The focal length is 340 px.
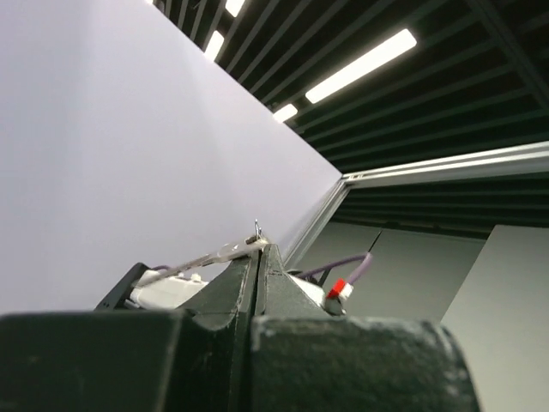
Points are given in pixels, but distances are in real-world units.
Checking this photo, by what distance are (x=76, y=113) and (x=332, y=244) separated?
4.189 m

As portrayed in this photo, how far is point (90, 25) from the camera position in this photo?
0.731 metres

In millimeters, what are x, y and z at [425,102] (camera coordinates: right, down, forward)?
(968, -681, 2128)

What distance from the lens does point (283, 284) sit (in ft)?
0.312

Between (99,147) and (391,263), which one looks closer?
(99,147)

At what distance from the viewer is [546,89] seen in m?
1.381

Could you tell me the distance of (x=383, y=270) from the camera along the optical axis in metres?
3.539

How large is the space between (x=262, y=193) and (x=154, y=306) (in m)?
0.435

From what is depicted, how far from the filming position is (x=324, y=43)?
2.139m

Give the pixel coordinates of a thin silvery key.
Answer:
(214, 255)

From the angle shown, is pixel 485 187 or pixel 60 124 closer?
pixel 60 124

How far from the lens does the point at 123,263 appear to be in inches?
30.13

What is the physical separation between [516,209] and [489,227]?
1.155 ft

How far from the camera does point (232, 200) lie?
2.751 ft

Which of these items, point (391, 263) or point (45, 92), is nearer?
point (45, 92)

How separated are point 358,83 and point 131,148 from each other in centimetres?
195.5

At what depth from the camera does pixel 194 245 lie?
815 millimetres

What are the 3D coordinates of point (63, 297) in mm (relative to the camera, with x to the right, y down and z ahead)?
(-454, 190, 726)
